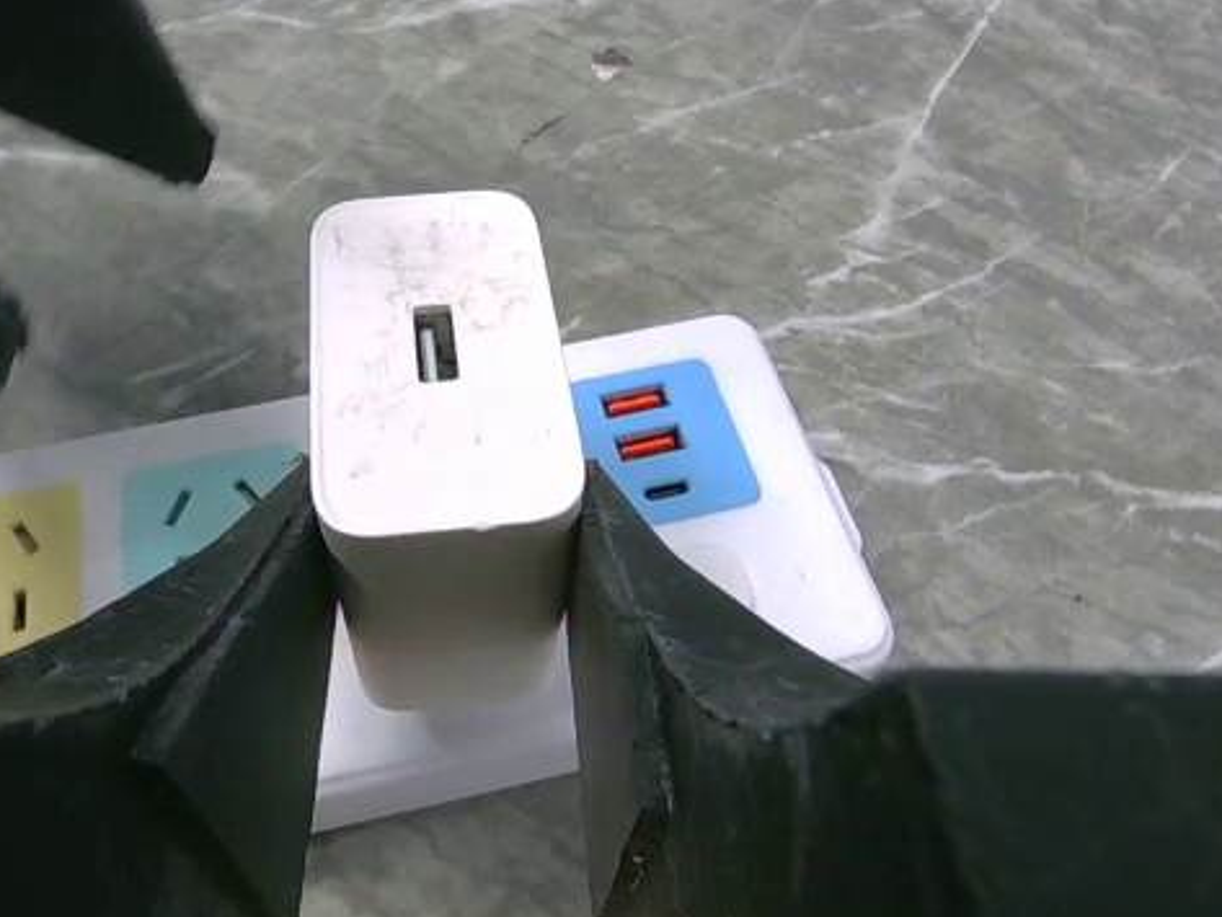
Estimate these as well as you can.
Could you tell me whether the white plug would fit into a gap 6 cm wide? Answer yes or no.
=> yes
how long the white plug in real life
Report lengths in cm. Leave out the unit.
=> 7.4
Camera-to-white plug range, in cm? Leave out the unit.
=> 11.9
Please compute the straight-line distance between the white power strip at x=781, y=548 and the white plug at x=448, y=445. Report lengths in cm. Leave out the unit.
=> 9.0
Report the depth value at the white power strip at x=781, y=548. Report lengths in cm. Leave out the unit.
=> 18.3
